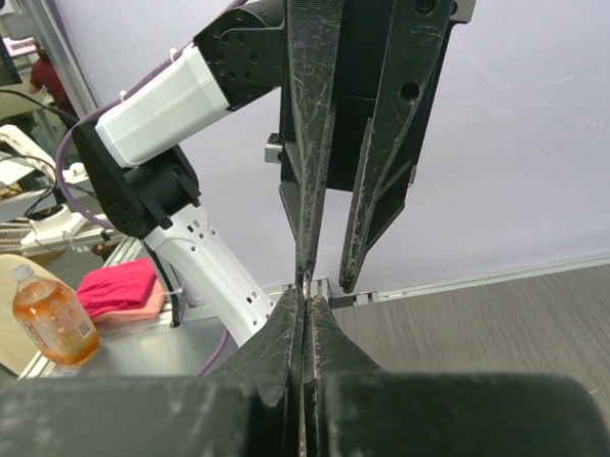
(1) How long does the bottle at pixel <51, 317> measure from end to end? Reply in plain English.
Solution: Around 20.5cm long.
(2) Checking: how far is the bottle at pixel <51, 317> from my camera right now? Reply in plain English.
Solution: Looks like 74.8cm.
